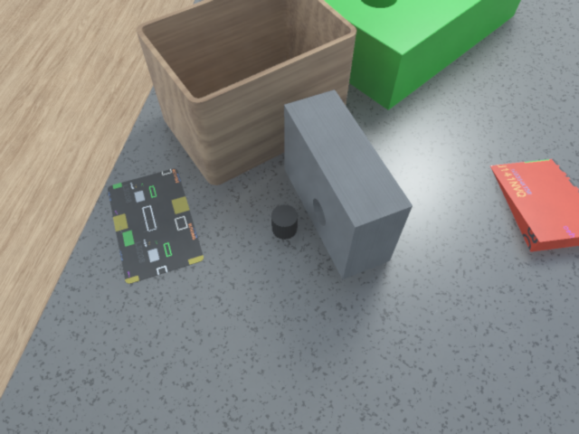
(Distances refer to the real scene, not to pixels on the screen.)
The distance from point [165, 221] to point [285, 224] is 9.0 centimetres.
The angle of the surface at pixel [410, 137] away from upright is 90 deg.
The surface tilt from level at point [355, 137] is 0 deg.
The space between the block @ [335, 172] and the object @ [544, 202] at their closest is 9.9 centimetres.
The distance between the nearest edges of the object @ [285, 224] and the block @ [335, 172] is 1.1 centimetres.
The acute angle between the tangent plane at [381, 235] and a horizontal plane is 90 deg.
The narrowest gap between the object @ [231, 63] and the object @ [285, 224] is 5.1 centimetres.
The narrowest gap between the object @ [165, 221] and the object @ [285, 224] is 5.1 centimetres.
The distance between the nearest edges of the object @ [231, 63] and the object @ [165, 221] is 1.4 centimetres.
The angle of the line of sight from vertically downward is 32 deg.
